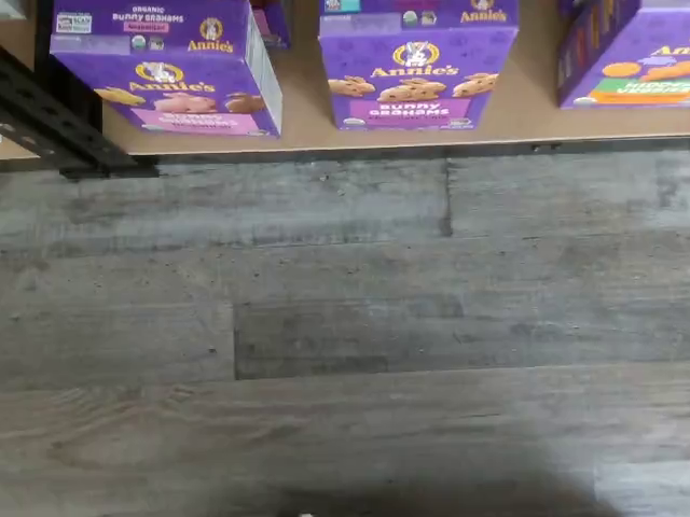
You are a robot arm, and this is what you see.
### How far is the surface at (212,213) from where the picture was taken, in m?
0.719 m

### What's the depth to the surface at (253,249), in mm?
711 mm

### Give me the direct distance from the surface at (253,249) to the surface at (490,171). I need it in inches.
10.7 in

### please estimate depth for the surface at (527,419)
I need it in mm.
675 mm

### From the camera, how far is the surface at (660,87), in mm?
583 mm

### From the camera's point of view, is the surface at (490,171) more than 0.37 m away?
Yes

